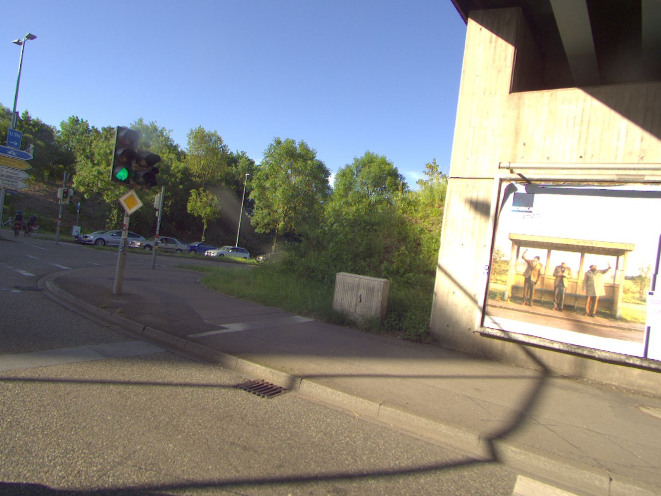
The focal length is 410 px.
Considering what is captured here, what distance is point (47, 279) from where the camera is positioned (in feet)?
34.6

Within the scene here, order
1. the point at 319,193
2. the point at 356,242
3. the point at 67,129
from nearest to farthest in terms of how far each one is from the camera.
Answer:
the point at 356,242
the point at 319,193
the point at 67,129

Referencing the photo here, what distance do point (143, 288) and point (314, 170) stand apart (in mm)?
15204

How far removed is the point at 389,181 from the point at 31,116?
184 ft

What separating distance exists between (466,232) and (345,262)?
4845mm

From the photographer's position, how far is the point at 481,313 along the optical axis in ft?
23.6

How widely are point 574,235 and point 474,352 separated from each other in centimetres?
250

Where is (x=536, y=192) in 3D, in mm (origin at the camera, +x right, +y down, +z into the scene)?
(3479, -890, 6978)

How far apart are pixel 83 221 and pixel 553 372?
5034 centimetres

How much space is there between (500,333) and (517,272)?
105 cm

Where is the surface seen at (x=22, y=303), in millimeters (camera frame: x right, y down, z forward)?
(-5476, 950, 7125)

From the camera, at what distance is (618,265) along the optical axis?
6.34 m

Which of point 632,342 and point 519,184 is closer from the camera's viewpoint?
point 632,342

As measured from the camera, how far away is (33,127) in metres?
57.0

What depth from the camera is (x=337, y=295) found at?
881 cm

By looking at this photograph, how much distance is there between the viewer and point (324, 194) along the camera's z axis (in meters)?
25.1

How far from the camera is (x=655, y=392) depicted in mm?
6053

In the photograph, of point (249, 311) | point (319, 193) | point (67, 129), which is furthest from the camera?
point (67, 129)

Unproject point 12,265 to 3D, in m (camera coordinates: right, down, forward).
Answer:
(-9.57, 0.52, 12.06)

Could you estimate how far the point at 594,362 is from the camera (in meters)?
6.43

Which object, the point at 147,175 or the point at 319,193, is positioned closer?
the point at 147,175

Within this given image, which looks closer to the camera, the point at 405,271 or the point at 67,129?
the point at 405,271

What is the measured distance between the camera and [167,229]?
52243mm
